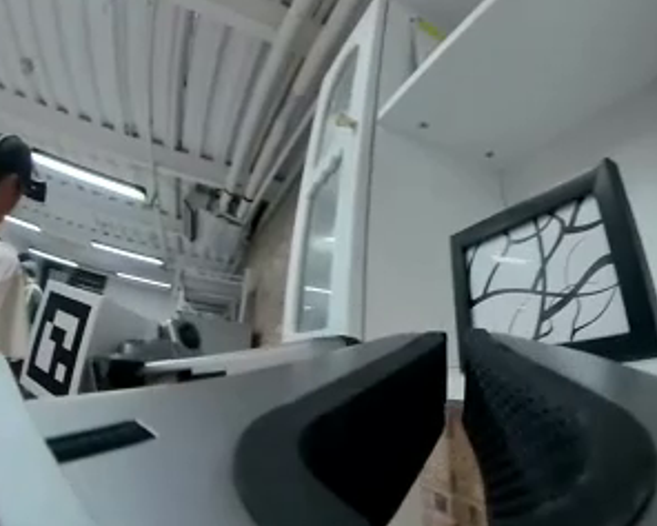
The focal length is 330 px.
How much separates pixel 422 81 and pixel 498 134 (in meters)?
0.15

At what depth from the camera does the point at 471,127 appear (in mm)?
387

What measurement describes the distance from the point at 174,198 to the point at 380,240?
13.476 ft

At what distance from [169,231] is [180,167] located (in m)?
1.67

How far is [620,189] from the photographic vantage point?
0.13 metres

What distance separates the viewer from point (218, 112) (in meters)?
2.53

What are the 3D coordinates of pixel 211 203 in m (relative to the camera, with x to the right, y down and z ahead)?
(-1.272, -0.596, 3.765)

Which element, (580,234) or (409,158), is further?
(409,158)

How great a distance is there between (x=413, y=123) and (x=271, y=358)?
34.6 centimetres

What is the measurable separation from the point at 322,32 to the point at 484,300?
4.767ft

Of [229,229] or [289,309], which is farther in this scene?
[229,229]

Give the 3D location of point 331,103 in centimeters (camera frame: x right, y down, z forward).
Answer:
(-0.8, -32.2, 65.3)

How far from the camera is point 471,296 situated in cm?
24.4

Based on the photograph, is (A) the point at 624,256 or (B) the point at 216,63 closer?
(A) the point at 624,256

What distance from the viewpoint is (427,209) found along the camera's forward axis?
16.16 inches

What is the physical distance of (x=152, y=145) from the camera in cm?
309.6

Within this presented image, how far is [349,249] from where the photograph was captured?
1.199 ft

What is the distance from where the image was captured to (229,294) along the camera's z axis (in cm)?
371.5

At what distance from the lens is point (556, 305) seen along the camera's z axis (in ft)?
0.56

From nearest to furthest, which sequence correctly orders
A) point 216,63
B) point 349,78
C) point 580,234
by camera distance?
point 580,234
point 349,78
point 216,63

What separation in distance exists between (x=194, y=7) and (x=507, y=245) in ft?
6.21

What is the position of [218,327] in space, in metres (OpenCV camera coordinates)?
(-0.804, 0.477, 2.650)

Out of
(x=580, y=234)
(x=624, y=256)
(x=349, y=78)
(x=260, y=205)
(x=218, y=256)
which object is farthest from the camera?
(x=218, y=256)
